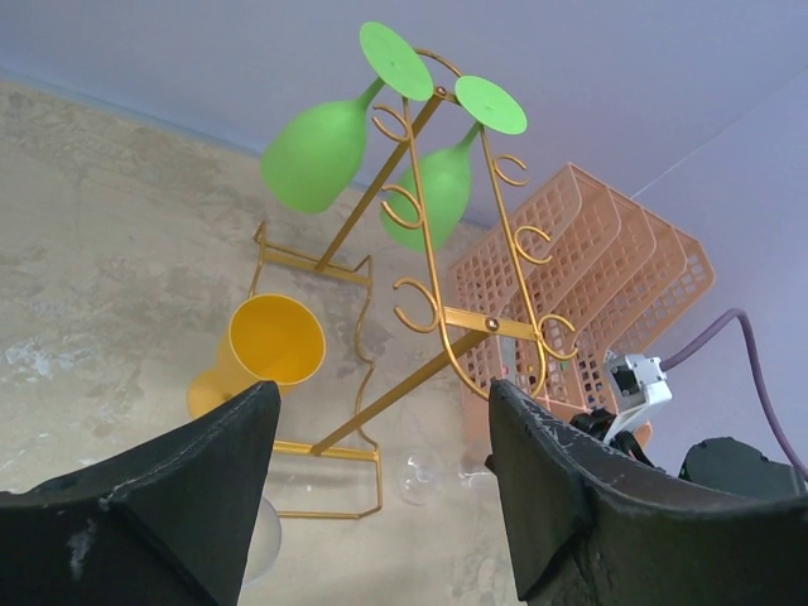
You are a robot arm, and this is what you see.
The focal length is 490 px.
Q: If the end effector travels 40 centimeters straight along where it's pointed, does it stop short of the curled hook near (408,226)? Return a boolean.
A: False
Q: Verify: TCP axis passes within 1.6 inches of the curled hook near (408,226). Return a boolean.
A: False
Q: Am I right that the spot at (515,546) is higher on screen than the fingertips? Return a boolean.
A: False
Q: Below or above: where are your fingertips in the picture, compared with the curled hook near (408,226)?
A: Below
